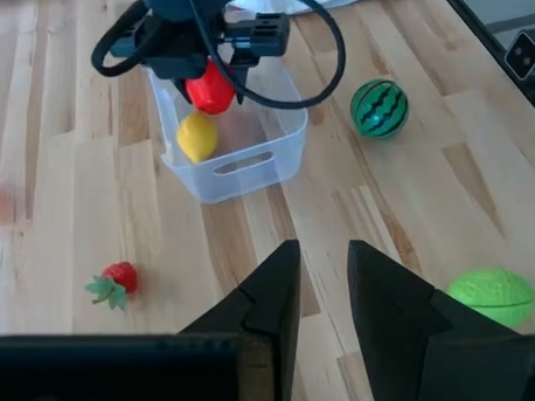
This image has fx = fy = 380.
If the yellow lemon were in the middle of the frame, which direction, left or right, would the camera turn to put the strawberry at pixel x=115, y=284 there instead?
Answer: Left
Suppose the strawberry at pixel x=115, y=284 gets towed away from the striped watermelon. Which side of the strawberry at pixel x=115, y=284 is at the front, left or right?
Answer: Left
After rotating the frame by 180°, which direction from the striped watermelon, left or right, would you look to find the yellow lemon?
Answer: Right
